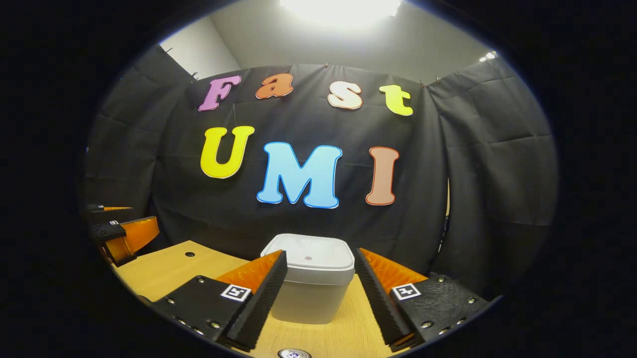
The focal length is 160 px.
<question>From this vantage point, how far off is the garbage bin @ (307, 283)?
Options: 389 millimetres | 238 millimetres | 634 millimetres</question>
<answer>238 millimetres</answer>
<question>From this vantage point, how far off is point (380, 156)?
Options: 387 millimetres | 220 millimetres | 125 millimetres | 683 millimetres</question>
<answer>683 millimetres</answer>
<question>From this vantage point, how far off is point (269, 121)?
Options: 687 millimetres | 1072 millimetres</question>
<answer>687 millimetres</answer>
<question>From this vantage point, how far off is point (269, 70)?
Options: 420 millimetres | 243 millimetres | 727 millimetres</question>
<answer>727 millimetres</answer>
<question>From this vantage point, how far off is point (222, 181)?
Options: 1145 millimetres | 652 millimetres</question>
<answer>652 millimetres</answer>
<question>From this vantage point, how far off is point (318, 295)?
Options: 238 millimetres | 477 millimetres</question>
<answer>238 millimetres</answer>
